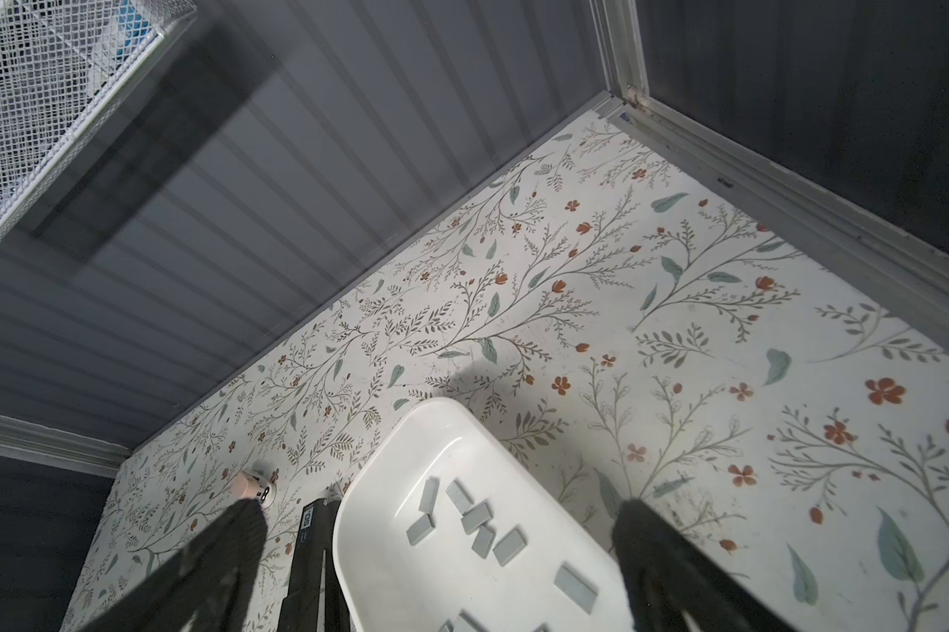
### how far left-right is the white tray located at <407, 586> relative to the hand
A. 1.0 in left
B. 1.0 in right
A

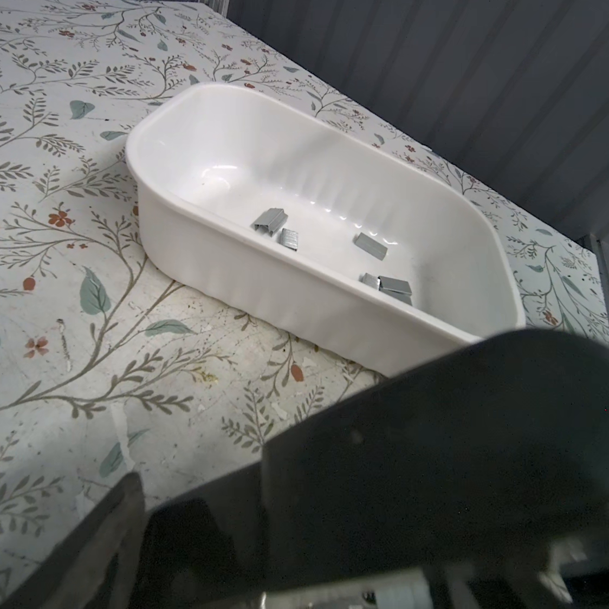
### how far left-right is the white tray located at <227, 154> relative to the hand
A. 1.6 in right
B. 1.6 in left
B

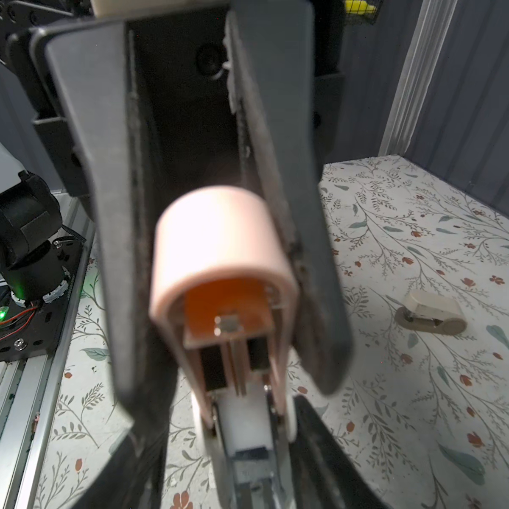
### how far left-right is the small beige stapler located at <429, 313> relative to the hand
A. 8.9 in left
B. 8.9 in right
B

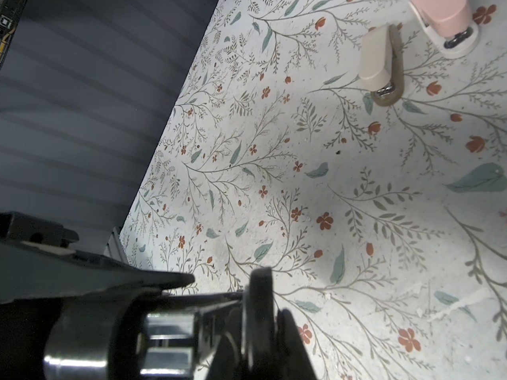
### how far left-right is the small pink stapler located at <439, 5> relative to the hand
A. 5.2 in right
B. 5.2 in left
A

